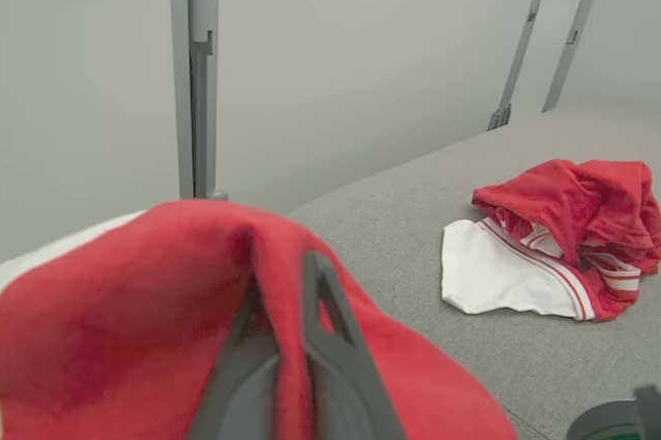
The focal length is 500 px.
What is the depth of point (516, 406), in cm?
39.5
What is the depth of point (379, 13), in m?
0.927
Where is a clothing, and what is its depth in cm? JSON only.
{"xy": [554, 256], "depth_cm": 49.6}
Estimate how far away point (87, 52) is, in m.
0.597
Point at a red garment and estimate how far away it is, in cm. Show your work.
Pixel: (581, 205)
Edge pixels: (539, 165), (652, 273)
Size in the image = sqrt((652 - 539)^2 + (273 - 165)^2) = 156 px
Real size: about 15.3 cm
Distance = focal length * real size / size in the image = 500 * 15.3 / 156 = 49.0 cm
